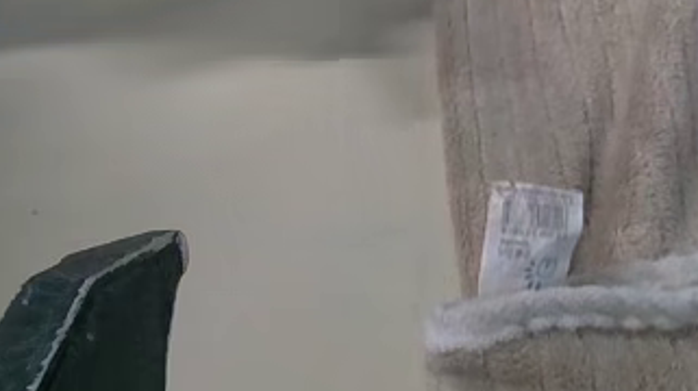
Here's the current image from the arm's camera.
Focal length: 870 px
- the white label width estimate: 2.7 centimeters
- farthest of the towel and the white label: The towel
